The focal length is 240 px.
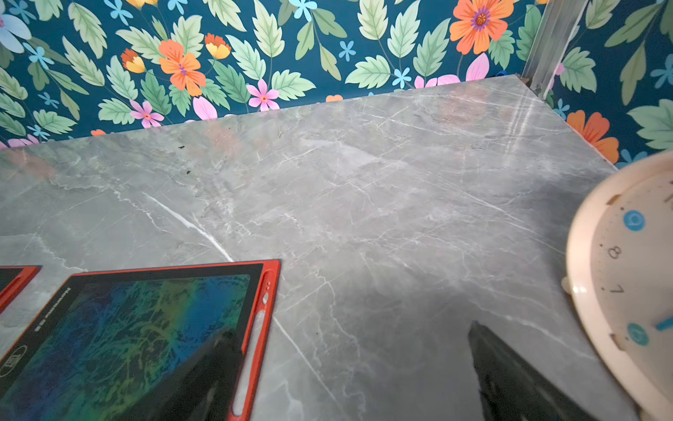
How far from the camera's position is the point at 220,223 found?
27.1 centimetres

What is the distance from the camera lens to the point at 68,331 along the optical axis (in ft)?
0.691

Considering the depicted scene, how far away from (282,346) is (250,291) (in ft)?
0.184

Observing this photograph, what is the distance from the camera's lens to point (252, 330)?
18.7cm

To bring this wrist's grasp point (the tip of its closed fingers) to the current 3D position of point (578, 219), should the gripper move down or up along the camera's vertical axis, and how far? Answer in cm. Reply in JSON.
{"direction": "up", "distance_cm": 4.4}

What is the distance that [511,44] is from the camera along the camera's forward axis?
37.6 centimetres

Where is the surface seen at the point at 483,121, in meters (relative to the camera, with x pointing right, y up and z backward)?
(0.197, 0.111, -0.324)

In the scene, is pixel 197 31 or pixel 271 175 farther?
pixel 197 31

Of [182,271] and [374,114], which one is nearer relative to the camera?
[182,271]

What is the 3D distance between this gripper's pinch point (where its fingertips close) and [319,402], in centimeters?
8.8

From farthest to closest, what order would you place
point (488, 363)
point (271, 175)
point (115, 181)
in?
point (115, 181) → point (271, 175) → point (488, 363)

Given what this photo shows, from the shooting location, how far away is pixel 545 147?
27.3 cm

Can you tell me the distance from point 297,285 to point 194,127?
398mm

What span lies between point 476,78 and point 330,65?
0.829 ft

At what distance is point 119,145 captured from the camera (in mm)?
449

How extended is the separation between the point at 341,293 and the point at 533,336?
0.440 ft

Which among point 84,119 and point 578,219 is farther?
point 84,119

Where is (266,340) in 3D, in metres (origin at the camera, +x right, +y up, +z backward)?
(-0.056, -0.095, -0.181)

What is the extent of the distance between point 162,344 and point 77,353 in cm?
7.6

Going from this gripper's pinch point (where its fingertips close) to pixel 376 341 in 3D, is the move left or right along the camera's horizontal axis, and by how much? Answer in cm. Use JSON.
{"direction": "right", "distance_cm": 2.6}

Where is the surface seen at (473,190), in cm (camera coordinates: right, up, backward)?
(14.0, 1.7, -24.6)

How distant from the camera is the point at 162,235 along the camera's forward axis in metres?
0.272

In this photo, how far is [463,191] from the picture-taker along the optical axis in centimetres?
24.8

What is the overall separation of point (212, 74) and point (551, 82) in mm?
541

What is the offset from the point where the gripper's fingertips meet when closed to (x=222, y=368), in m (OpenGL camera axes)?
(-0.047, -0.009, 0.001)

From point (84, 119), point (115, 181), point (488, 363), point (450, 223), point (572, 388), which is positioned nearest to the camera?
point (488, 363)

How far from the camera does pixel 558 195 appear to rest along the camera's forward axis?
8.91 inches
